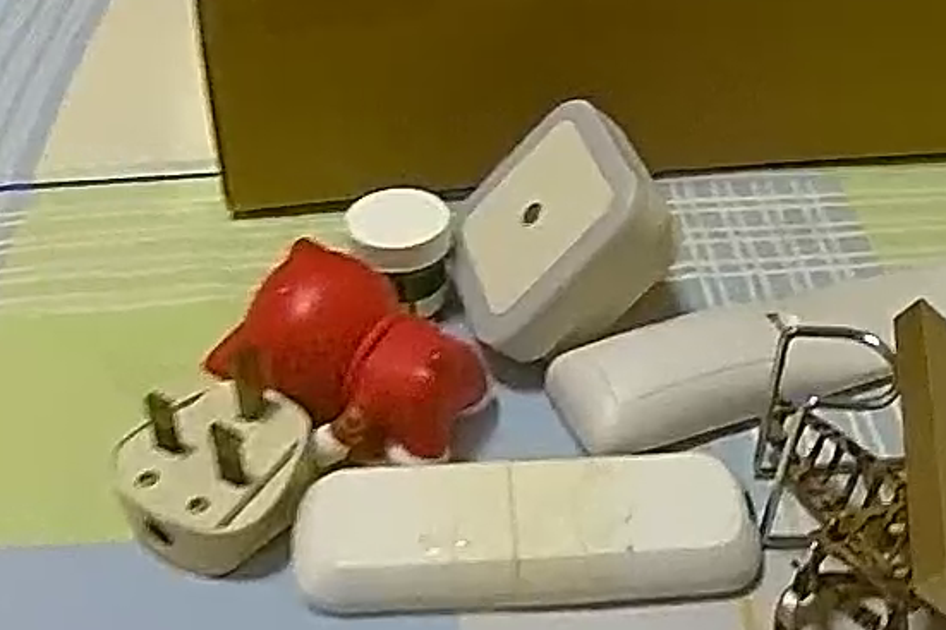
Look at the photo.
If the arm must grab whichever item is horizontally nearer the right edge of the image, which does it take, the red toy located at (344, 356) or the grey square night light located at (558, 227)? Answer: The grey square night light
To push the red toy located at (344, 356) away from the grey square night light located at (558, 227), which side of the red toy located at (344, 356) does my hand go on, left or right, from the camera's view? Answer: Right
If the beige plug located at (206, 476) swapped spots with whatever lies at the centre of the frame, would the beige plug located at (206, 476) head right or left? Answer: Right
